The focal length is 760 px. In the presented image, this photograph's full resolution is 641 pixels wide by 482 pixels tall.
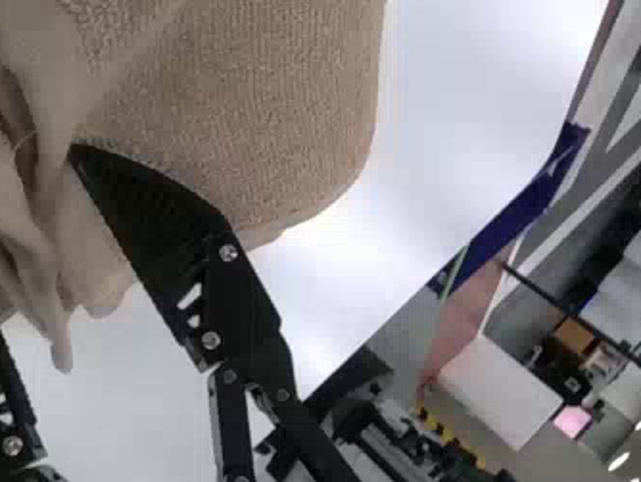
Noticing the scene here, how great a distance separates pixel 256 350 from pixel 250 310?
0.013 m

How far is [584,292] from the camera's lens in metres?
8.552

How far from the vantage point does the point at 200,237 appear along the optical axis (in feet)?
0.746

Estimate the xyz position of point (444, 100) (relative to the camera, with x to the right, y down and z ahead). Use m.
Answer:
(0.076, -0.088, 0.486)

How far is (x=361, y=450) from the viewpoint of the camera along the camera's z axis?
338.1 centimetres

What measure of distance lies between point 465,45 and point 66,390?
0.298 m

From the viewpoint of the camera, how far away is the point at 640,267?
26.972 ft

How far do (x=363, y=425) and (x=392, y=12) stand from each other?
3.123 metres

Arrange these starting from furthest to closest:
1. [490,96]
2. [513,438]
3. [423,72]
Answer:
[513,438] > [490,96] > [423,72]

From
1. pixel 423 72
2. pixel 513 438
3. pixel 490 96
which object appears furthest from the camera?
pixel 513 438

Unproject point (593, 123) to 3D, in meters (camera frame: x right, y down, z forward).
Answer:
(1.667, -0.723, 4.883)

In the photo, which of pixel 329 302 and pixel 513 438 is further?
pixel 513 438

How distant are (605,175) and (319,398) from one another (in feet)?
13.247

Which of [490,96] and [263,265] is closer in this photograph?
[263,265]

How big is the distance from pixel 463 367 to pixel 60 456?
6451 mm

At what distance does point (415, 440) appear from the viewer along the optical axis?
10.749 feet

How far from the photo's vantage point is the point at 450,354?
6.524 metres

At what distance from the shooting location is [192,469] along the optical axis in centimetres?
60.1

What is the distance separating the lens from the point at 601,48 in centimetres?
390.9

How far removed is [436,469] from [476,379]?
3.534 metres

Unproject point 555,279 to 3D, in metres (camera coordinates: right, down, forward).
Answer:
(2.325, 0.386, 7.903)

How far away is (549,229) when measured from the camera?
6.097m
